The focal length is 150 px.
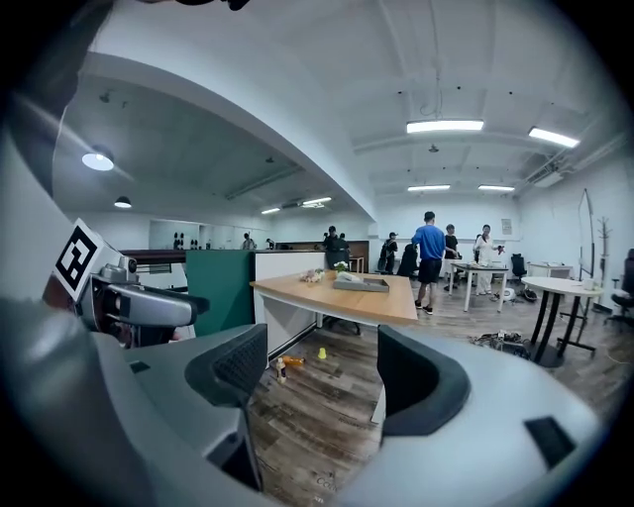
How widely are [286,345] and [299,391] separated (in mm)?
512

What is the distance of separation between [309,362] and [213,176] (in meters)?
5.748

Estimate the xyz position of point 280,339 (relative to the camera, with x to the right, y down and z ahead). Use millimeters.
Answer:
(-349, 781, 1240)

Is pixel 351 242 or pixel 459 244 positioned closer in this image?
pixel 459 244

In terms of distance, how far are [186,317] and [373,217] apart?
5567mm

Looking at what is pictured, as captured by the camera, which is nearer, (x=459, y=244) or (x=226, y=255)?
(x=226, y=255)

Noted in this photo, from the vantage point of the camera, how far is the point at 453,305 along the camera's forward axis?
2.157 m

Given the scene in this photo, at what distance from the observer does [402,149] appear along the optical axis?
2.921m

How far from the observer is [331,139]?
7.269 feet

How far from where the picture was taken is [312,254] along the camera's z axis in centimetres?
168.9

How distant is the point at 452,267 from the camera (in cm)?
275.1

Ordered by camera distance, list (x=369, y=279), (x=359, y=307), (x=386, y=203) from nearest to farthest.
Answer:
1. (x=359, y=307)
2. (x=369, y=279)
3. (x=386, y=203)

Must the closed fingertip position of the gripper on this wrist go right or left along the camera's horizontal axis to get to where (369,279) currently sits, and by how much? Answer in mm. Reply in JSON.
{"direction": "right", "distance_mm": 383}

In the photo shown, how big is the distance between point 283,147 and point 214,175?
13.982 feet

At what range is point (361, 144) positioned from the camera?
2.952m

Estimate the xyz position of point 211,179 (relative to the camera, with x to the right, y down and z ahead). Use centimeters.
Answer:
(-375.2, -258.4, 426.2)

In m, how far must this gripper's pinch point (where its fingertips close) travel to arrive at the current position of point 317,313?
1.813

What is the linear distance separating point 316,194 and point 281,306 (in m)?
5.365

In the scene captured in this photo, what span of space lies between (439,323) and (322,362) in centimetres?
172.5

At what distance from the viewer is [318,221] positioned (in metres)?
6.542

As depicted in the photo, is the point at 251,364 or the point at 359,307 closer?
the point at 251,364

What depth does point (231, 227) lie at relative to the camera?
6.006 meters

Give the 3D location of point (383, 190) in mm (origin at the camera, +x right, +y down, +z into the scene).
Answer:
(2417, -2360, 5112)

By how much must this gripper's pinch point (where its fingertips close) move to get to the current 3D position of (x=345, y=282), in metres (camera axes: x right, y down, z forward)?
(0.170, 0.129, 0.812)

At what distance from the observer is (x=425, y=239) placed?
2.033 meters

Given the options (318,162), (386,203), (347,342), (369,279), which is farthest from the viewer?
(386,203)

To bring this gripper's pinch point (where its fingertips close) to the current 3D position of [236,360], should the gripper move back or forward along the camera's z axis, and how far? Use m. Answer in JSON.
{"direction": "back", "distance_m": 0.053}
